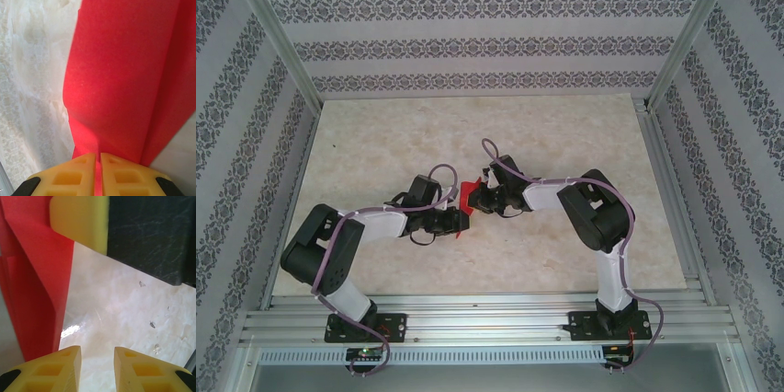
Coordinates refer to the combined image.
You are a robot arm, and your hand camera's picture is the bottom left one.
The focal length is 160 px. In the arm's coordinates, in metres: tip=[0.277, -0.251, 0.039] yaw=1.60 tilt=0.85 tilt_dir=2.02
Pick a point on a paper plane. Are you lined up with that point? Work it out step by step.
Paper plane: pixel (37, 297)
Where the gripper would land, going straight down: (71, 340)
Offset right in the image ≈ -0.022 m
Offset up in the image ≈ 0.033 m
Image right, in the arm's axes = (cos(yaw), sin(yaw)) = (cos(1.60), sin(1.60)) = (-0.029, 1.000)
Image up, in the arm's axes = (-sin(yaw), cos(yaw)) = (-1.000, -0.029)
Move = offset right · image right + offset up · image up = -0.022 · (-0.029, 1.000) + 0.033 · (-1.000, -0.029) = (-0.032, -0.023) m
New position = tip + move = (0.277, -0.251) + (-0.032, -0.023) = (0.245, -0.274) m
Length of the move = √((-0.032)² + (-0.023)²) = 0.039 m
Lined up (within 0.02 m)? 0.039 ≥ 0.02, so no
